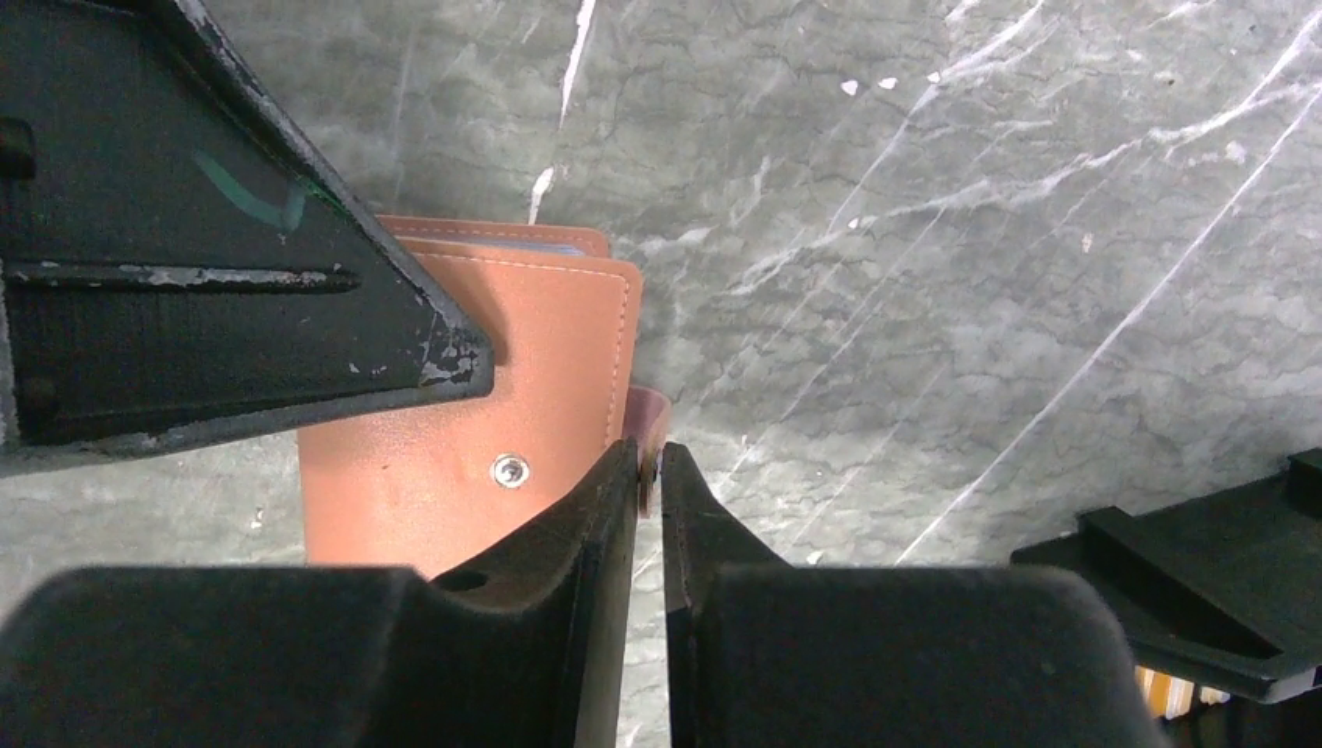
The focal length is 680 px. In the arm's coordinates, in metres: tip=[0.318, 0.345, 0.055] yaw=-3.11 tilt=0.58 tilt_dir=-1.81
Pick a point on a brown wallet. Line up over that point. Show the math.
Brown wallet: at (429, 479)
Where the gripper would land: (634, 416)
Gap right in the image: about -0.049 m
Gap up in the image: about -0.009 m
Image right, in the arm's axes = (cos(yaw), sin(yaw)) = (cos(-3.11), sin(-3.11)) = (-1.000, -0.032)
Image up, in the arm's axes = (-sin(yaw), cos(yaw)) = (0.032, -1.000)
Move = gap right * image right + gap up * image up = -0.049 * (-1.000, -0.032) + (-0.009) * (0.032, -1.000) = (0.049, 0.011) m
Goal = tip + move = (0.318, 0.345) + (0.049, 0.011) = (0.367, 0.356) m
Distance to move = sqrt(0.049^2 + 0.011^2) = 0.050 m
Already lined up (within 0.02 m)? 0.050 >= 0.02, so no
